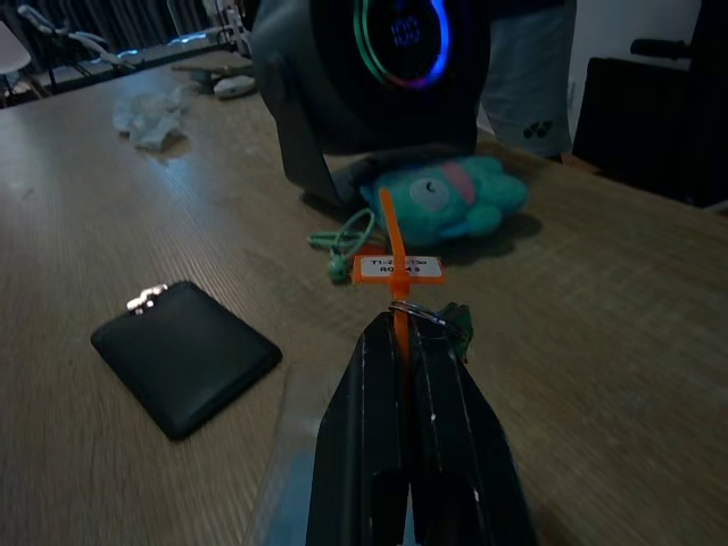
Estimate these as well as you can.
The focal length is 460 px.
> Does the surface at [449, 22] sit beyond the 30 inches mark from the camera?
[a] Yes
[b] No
b
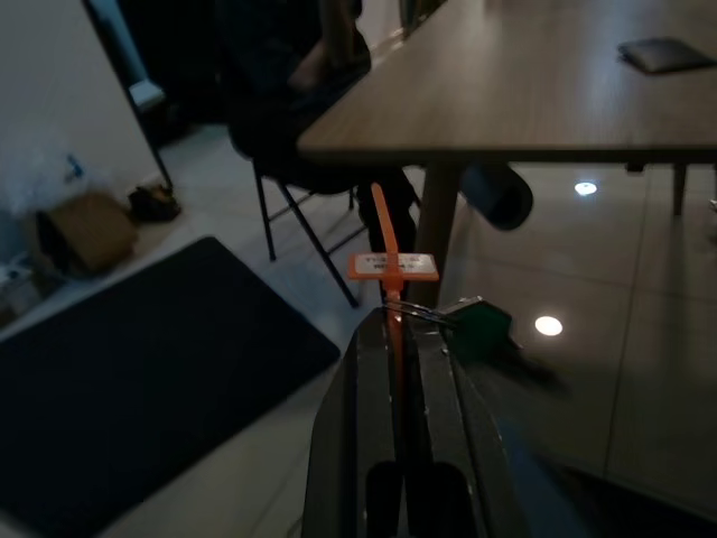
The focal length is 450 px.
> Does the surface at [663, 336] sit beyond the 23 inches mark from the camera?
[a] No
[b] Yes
b
